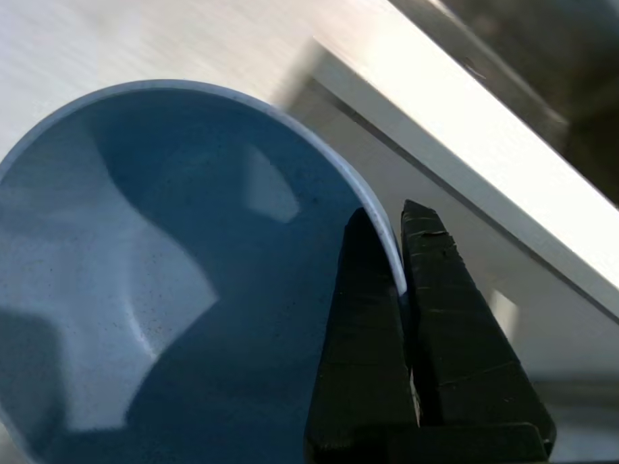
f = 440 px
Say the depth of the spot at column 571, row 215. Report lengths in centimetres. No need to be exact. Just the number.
48
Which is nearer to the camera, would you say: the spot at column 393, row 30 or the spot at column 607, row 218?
spot at column 393, row 30
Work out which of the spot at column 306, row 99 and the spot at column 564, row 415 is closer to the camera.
spot at column 306, row 99
